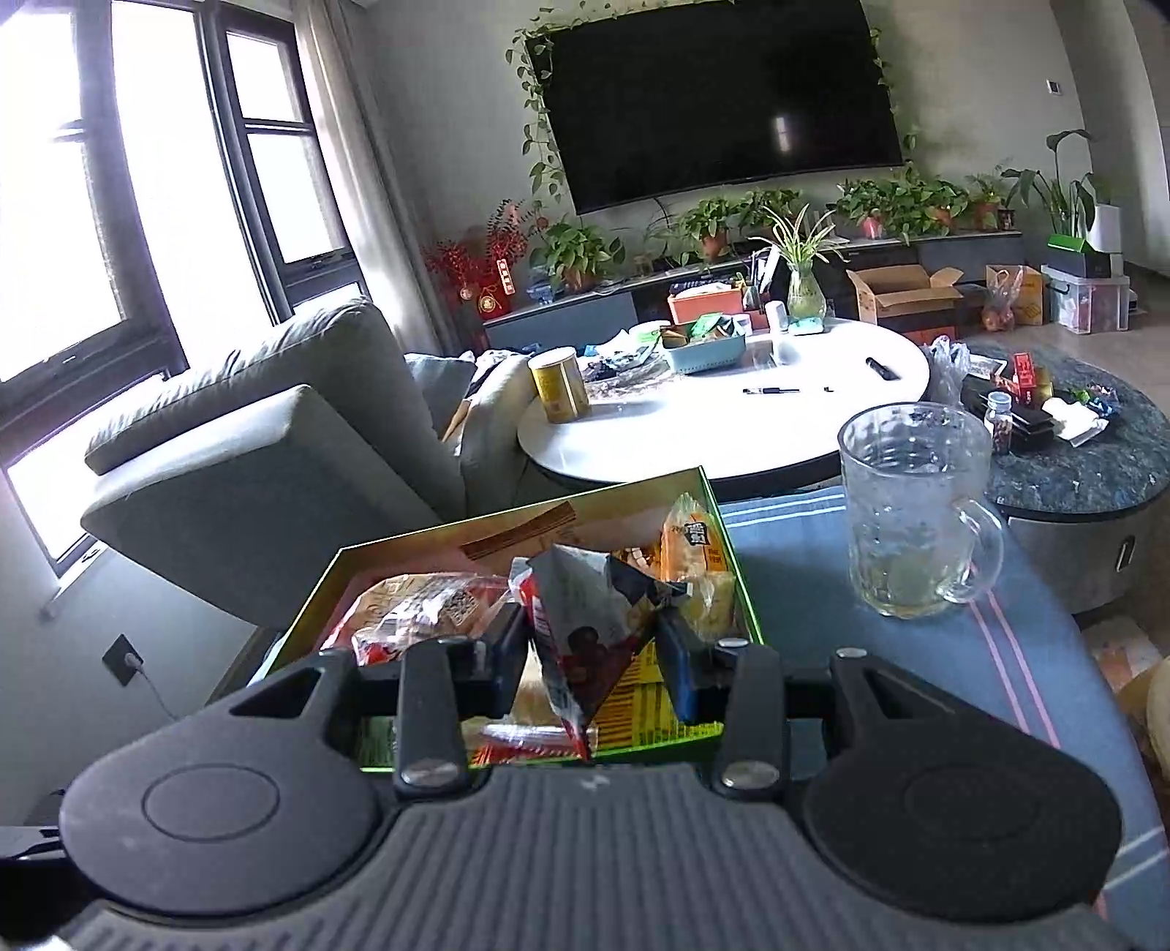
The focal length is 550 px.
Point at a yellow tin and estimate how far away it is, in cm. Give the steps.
Position in the image: (559, 385)
Opposite edges: (538, 392), (583, 378)
Apparent size = √((583 - 538)² + (392 - 378)²) = 47 px
Physical size ≈ 8.2 cm
Depth = focal length · physical size / apparent size = 550 · 8.2 / 47 = 96.0 cm
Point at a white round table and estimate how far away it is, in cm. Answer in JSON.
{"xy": [733, 418], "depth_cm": 77.5}
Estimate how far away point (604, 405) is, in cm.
96.4
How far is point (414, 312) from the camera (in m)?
2.16
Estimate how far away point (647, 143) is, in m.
2.03
